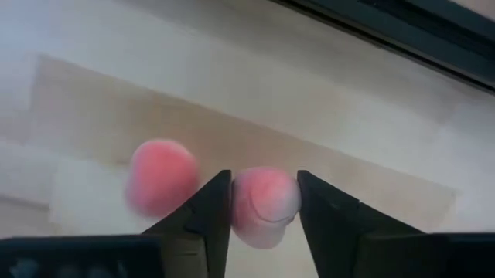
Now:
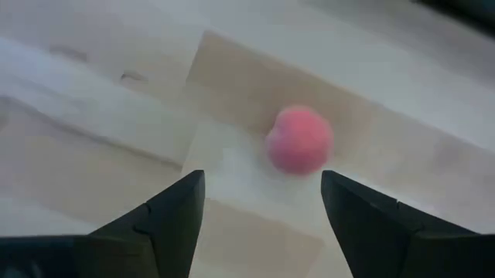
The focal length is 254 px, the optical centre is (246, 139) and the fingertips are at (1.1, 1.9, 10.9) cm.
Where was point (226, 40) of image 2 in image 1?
[71, 68]
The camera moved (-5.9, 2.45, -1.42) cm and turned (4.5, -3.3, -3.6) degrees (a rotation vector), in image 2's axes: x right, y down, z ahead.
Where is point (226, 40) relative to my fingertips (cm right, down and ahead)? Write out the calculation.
Same point in image 1: (71, 68)
Lens distortion: small
With the camera's turn undone = (71, 68) rotated by (-4.5, 3.3, 3.6) degrees = (99, 81)
Disparity in x = 99 - 226 = -127 px
Pixels from centre = 99 - 246 = -147 px
Depth = (focal length * move right - pixels from centre * move ahead) / disparity = (254 * (-5.9) - (-147) * (-1.42)) / (-127) = (-1498.6 - 208.74) / (-127) = -1707.34 / (-127) = 13.4 cm
Right of the camera = (x - centre x) * depth / focal length = (226 - 246) * 13.4 / 254 = -1.1 cm
Down from the camera = (y - centre y) * depth / focal length = (40 - 139) * 13.4 / 254 = -5.2 cm
Offset = (right, down, depth) - fingertips = (-1.1, -5.2, 13.4) - (1.1, 1.9, 10.9) = (-2.2, -7.1, 2.5) cm
Between the fingers? no
